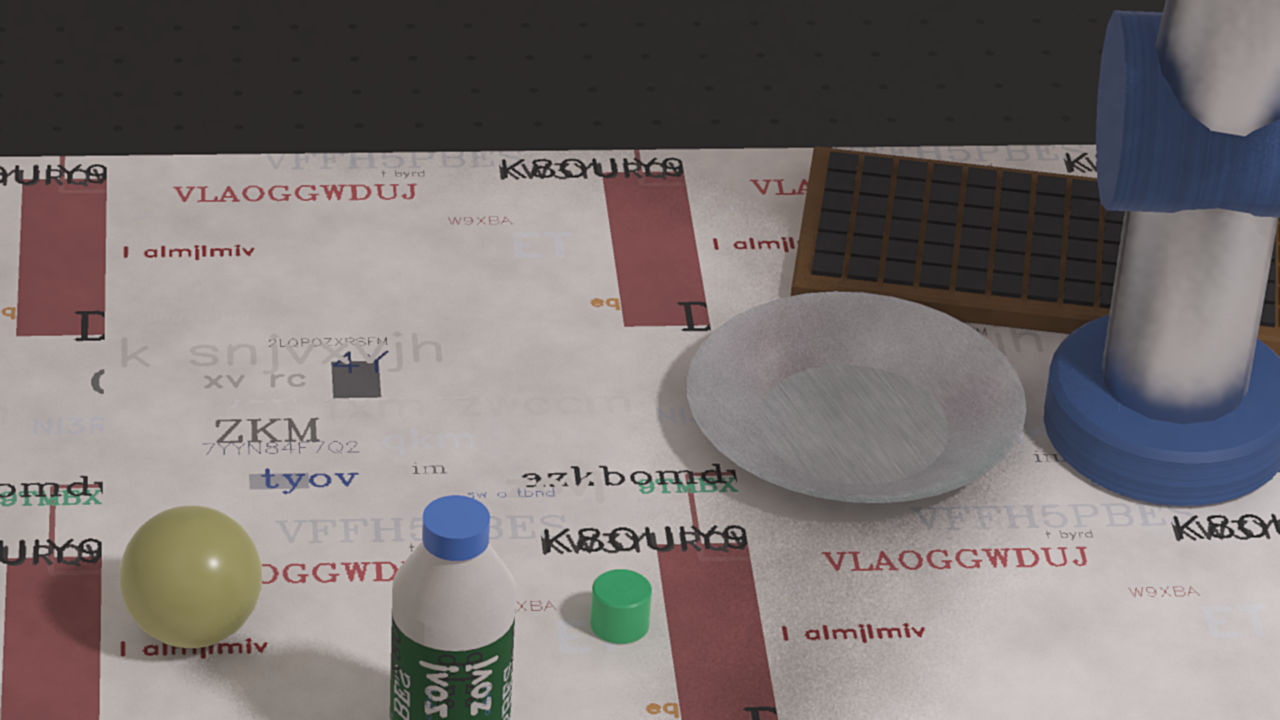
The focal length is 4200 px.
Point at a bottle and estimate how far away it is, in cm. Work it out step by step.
Pixel: (452, 620)
Edge pixels: (392, 606), (514, 609)
Span in pixels = √((514 - 392)² + (609 - 606)²) = 122 px
Actual span ≈ 5.4 cm
Depth = focal length · actual span / span in pixels = 4200 · 5.4 / 122 = 185.9 cm
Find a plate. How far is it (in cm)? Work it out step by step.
Pixel: (856, 397)
Edge pixels: (687, 397), (1024, 397)
Span in pixels = 1024 - 687 = 337 px
Actual span ≈ 17.1 cm
Depth = focal length · actual span / span in pixels = 4200 · 17.1 / 337 = 213.1 cm
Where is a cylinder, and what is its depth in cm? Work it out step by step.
Pixel: (621, 606)
Edge pixels: (618, 643), (623, 569)
Span in pixels = √((623 - 618)² + (643 - 569)²) = 74 px
Actual span ≈ 3.5 cm
Depth = focal length · actual span / span in pixels = 4200 · 3.5 / 74 = 198.6 cm
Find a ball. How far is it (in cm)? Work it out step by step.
Pixel: (190, 576)
Edge pixels: (191, 505), (191, 647)
Span in pixels = 647 - 505 = 142 px
Actual span ≈ 6.6 cm
Depth = focal length · actual span / span in pixels = 4200 · 6.6 / 142 = 195.2 cm
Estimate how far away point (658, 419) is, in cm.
213.5
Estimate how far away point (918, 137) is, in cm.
393.7
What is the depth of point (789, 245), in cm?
225.9
